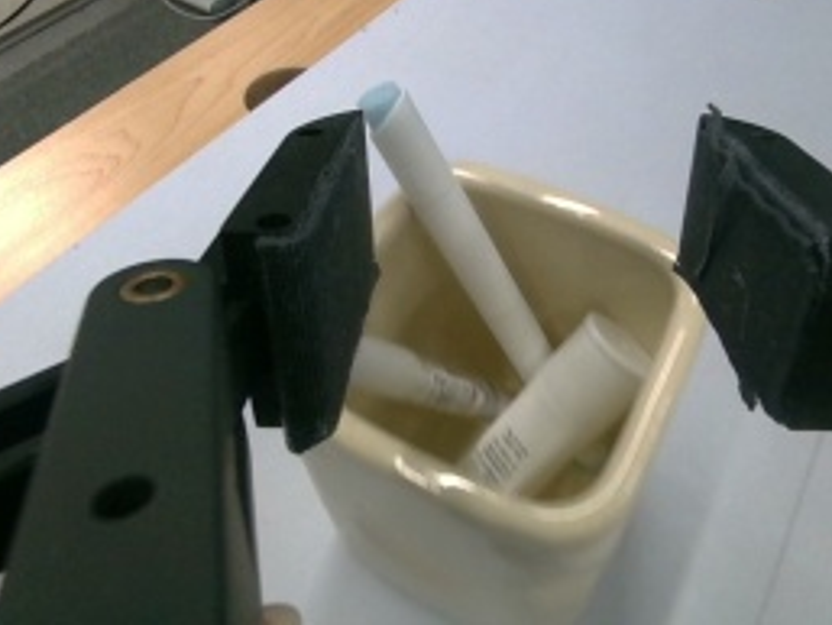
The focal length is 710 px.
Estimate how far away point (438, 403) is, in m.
0.171
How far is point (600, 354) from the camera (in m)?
0.168
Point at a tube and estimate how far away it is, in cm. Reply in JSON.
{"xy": [558, 396], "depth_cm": 17.1}
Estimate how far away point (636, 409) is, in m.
0.140
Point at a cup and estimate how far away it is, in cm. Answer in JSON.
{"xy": [509, 529], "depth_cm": 12.5}
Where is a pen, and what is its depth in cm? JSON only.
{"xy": [445, 215], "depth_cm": 16.5}
